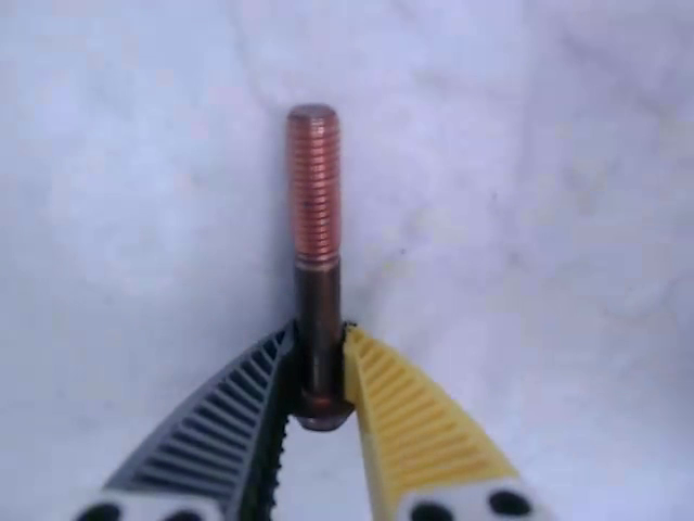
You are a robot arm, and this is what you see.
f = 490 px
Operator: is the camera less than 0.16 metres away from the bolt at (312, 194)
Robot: yes
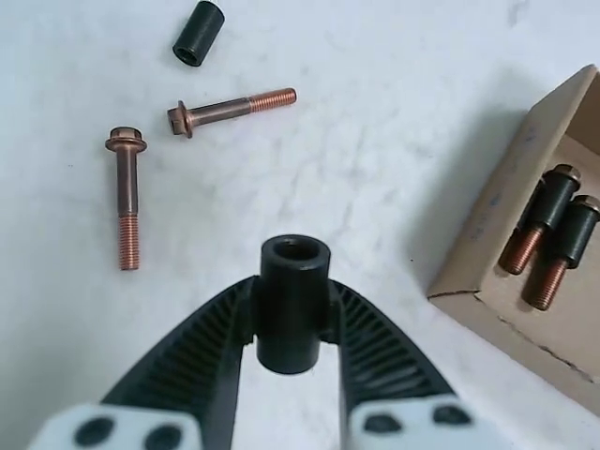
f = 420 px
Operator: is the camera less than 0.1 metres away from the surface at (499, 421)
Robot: no
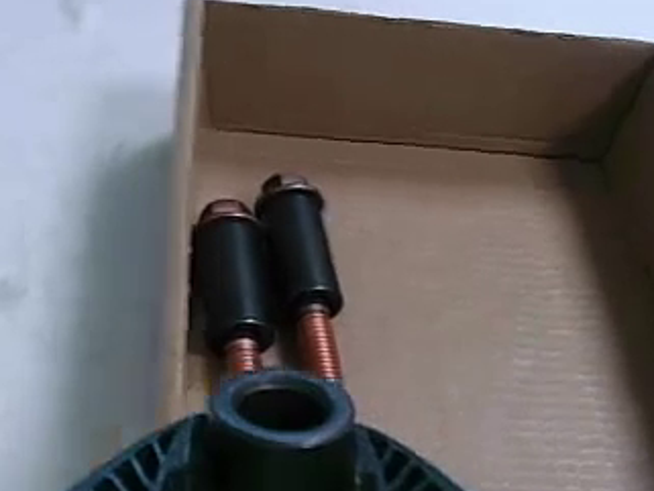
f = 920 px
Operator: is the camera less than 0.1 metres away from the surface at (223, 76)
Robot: no
